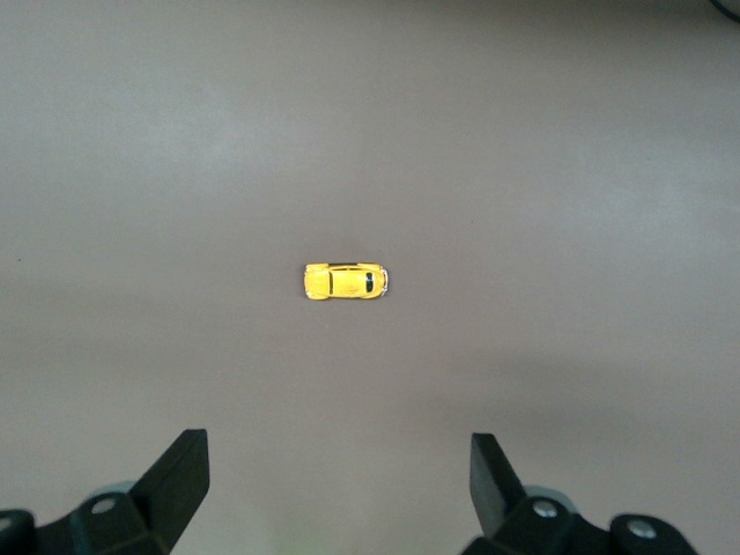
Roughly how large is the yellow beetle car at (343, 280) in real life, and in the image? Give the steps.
Real span ≈ 10.8 cm
Edges: (304, 281), (387, 280)
Span in the image = √((387 − 304)² + (281 − 280)²) = 83 px
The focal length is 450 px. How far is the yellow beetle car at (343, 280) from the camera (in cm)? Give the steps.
Depth = focal length × real span / span in the image = 450 × 10.8 / 83 = 58.6 cm
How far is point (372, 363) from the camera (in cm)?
62.2
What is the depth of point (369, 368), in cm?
62.3
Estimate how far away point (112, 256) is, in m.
0.611
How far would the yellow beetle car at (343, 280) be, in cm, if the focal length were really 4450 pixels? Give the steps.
Depth = focal length × real span / span in the image = 4450 × 10.8 / 83 = 579.0 cm
